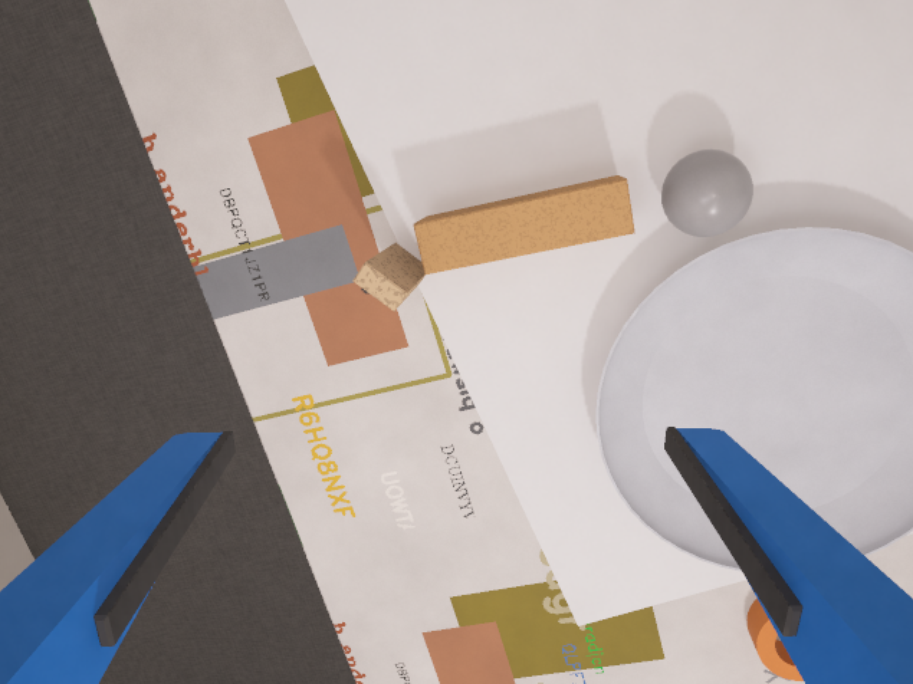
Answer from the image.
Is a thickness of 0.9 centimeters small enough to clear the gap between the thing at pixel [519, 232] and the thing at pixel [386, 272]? nope
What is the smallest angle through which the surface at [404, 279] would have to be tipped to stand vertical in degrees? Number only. 0
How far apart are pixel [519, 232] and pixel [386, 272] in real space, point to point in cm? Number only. 6.4
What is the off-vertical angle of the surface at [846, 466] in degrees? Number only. 90
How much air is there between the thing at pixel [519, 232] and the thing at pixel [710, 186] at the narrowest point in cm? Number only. 1.6
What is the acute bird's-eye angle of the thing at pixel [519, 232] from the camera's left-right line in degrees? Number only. 13
